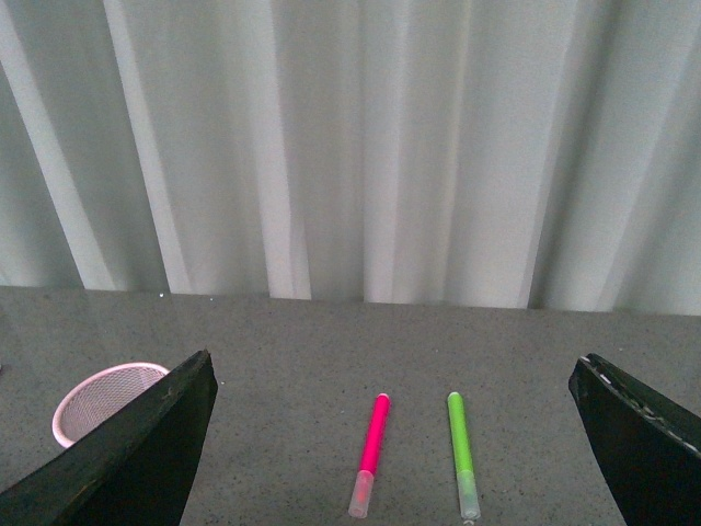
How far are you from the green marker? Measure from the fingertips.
It's 0.383 metres.
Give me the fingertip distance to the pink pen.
That's about 0.353 metres.
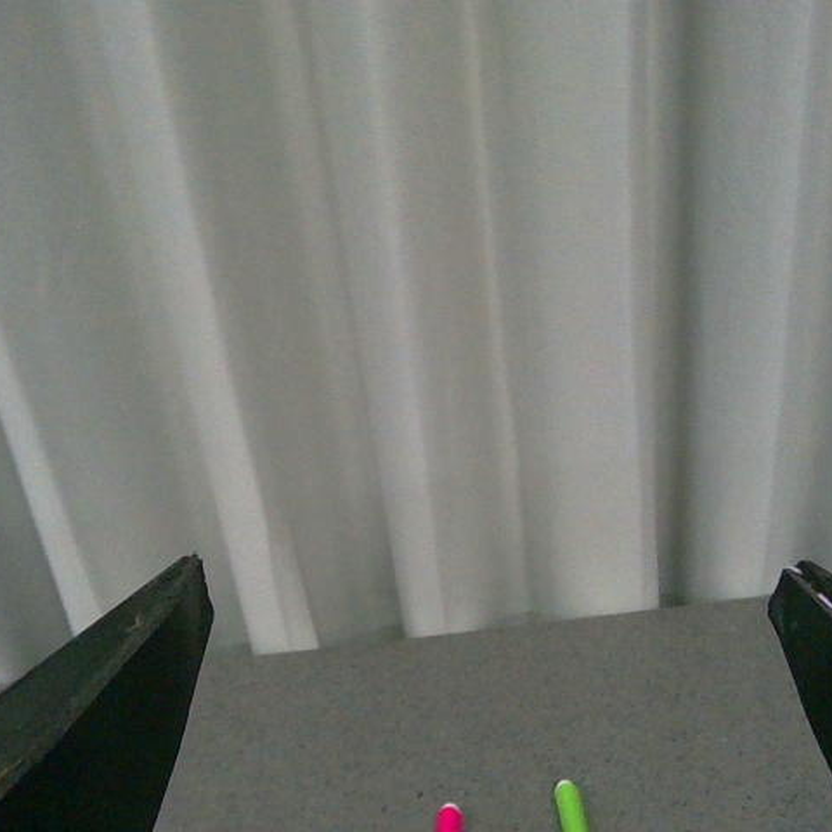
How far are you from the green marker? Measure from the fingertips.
It's 0.410 metres.
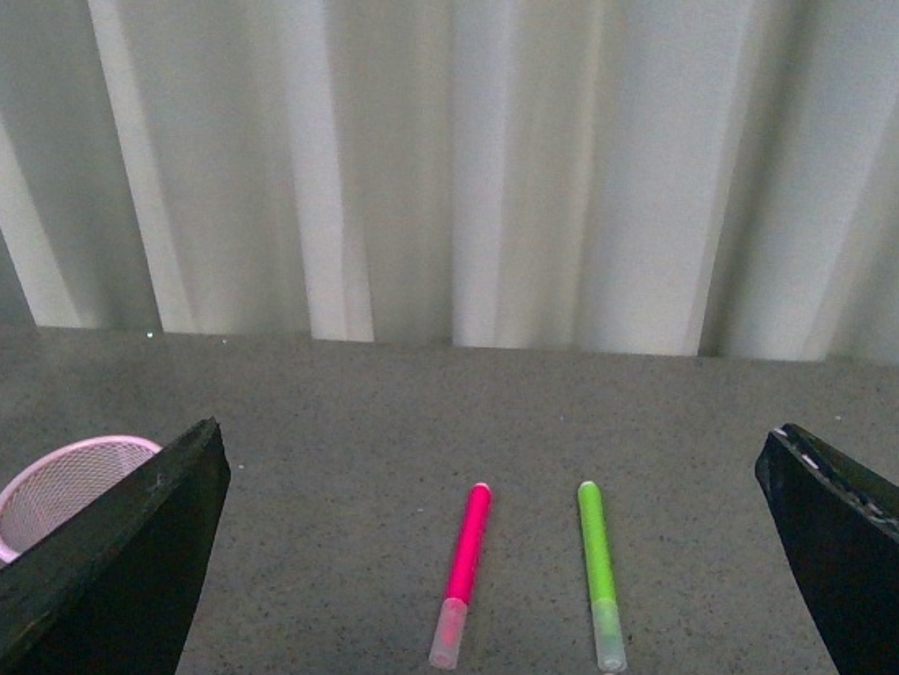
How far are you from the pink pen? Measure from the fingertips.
It's 0.346 metres.
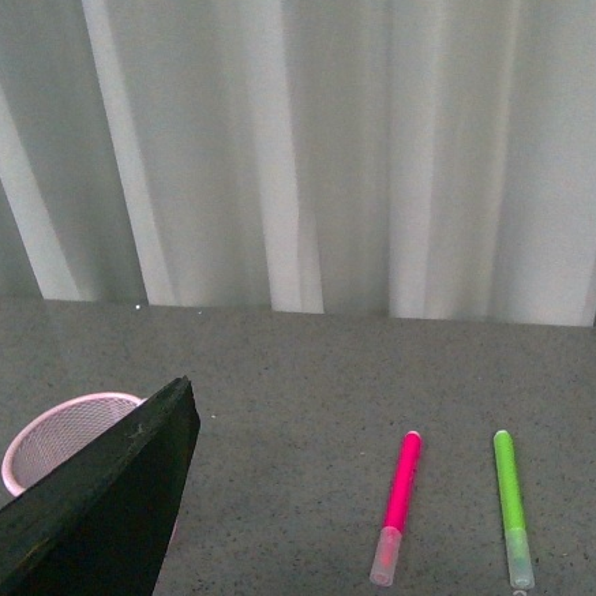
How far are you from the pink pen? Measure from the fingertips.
It's 0.366 metres.
